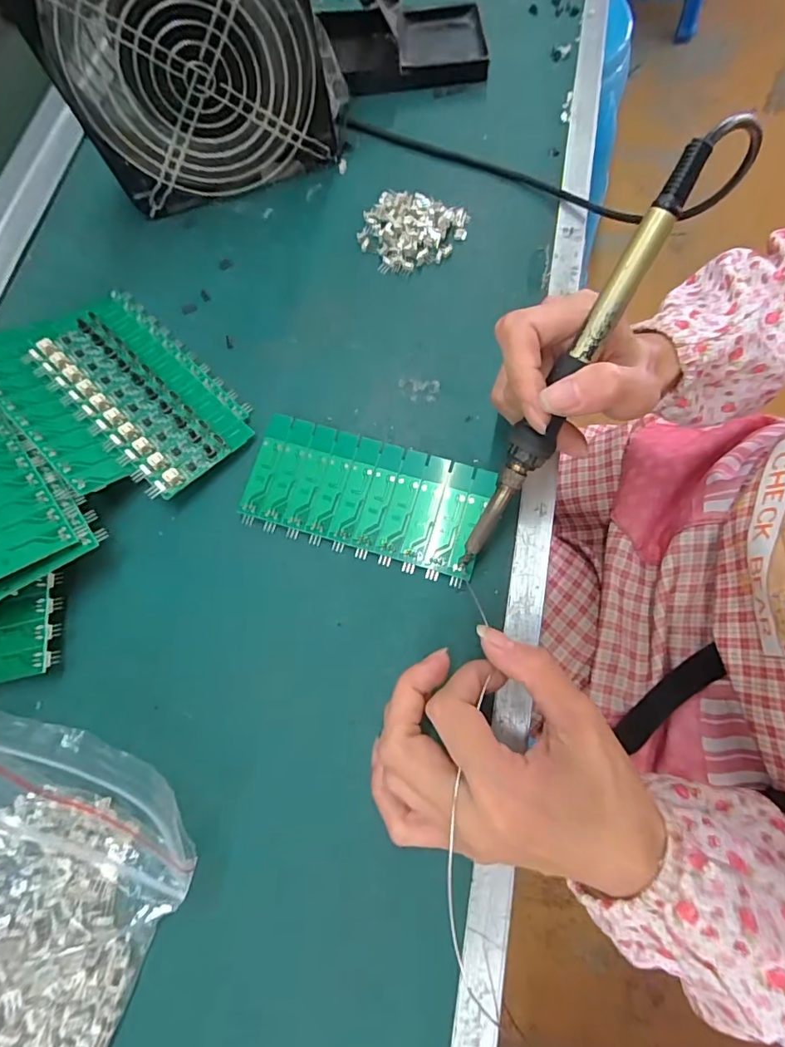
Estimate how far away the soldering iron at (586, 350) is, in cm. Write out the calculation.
Opposite edges: (761, 125), (458, 564)
Actual size parallel to the image plane ~ 24.2 cm
Apparent size = sqrt((761 - 458)**2 + (564 - 125)**2) = 533 px
Focal length ~ 490 px
Depth = focal length * actual size / apparent size = 490 * 24.2 / 533 = 22.2 cm
